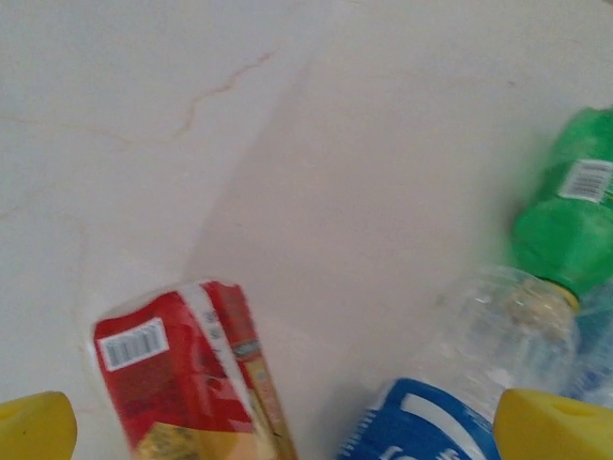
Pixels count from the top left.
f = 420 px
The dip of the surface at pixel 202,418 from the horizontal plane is 7°.
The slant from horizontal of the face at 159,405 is 25°.
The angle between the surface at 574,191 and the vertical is 43°.
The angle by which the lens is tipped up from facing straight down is 27°.
